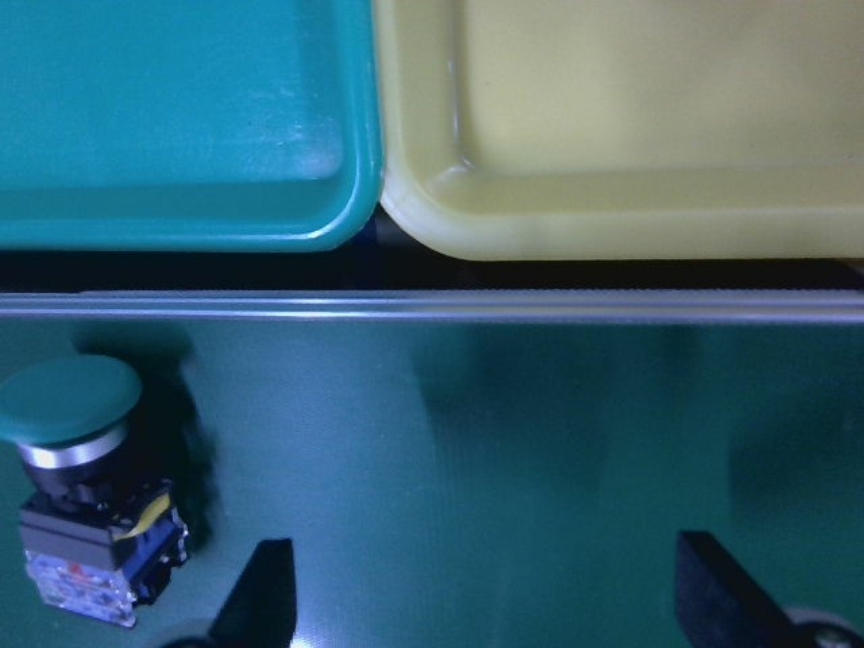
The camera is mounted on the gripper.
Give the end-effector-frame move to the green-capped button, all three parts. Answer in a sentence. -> I can touch the green-capped button with my fingertips by moving 11.9 cm left, 3.4 cm up and 2.3 cm forward.
